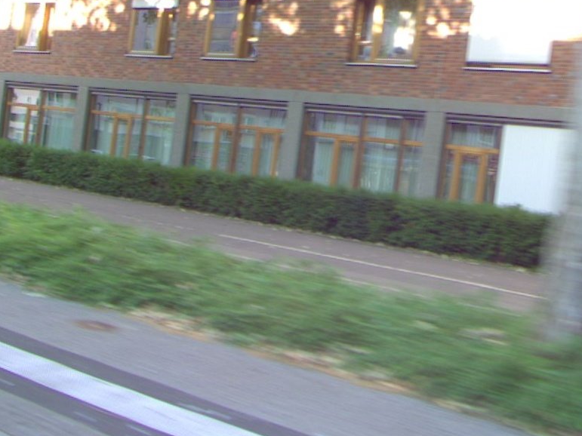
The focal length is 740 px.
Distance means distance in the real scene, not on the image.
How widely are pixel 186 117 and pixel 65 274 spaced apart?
1617 centimetres

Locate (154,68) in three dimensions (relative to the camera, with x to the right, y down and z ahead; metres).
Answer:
(-4.07, -4.37, 22.87)

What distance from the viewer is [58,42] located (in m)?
25.6

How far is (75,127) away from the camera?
2495 cm

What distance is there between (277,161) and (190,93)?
367 cm

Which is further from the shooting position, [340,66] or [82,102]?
[82,102]

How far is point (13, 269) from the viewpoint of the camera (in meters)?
7.07

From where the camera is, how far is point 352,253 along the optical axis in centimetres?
1417

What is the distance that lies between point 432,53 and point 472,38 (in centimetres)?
104

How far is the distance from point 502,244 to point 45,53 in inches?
720

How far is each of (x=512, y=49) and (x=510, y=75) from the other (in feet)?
1.89

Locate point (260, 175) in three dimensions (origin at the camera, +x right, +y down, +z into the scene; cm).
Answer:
(-72, -104, 1881)

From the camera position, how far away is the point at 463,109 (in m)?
16.9

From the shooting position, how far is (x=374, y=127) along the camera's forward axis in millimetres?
18843

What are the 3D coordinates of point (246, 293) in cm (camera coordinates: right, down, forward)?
(-36, 60, 630)

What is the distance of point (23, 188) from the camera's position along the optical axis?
21.6 m

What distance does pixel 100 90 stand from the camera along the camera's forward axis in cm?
2435

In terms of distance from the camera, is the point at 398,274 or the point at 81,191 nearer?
the point at 398,274

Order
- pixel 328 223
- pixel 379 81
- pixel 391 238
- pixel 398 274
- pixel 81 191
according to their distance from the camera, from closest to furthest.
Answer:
pixel 398 274, pixel 391 238, pixel 328 223, pixel 379 81, pixel 81 191

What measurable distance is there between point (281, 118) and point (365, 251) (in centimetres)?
685

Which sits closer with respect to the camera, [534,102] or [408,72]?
[534,102]

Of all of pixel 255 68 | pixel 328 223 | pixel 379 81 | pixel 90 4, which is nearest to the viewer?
pixel 328 223

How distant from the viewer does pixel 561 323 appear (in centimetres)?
424
